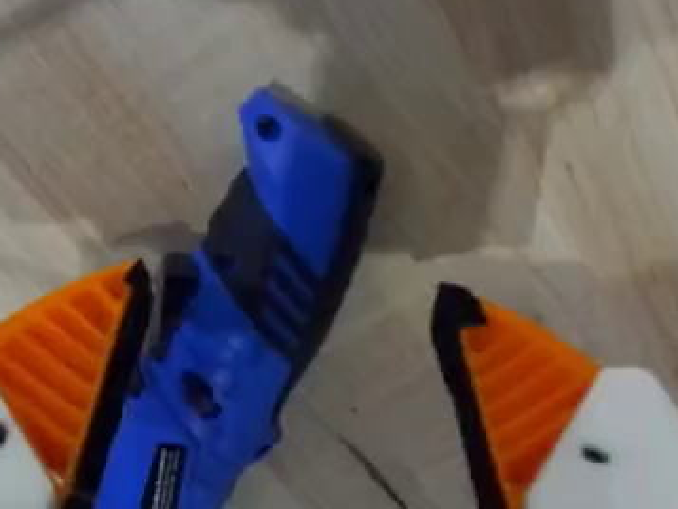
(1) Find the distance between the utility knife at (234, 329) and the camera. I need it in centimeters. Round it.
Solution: 20 cm.
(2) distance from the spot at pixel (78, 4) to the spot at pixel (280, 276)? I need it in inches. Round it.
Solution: 4 in.
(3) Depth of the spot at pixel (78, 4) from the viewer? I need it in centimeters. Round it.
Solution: 19 cm.
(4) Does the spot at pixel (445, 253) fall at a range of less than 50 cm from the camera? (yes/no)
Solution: Yes.
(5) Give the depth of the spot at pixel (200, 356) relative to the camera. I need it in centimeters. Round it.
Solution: 20 cm.
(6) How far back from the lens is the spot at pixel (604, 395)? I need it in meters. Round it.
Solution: 0.17 m.
